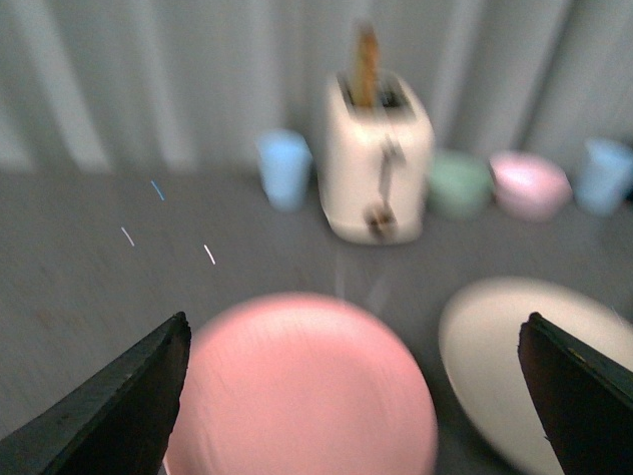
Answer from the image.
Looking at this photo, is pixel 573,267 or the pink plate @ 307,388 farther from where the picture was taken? Pixel 573,267, it's more distant.
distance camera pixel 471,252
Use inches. It's roughly 21.7 in from the lens.
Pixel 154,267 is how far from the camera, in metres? It's roughly 0.500 m from the lens.
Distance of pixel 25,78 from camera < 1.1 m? Yep.
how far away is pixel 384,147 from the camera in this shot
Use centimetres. 47.4 cm or so.
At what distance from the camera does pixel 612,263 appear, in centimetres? 55.2 cm.
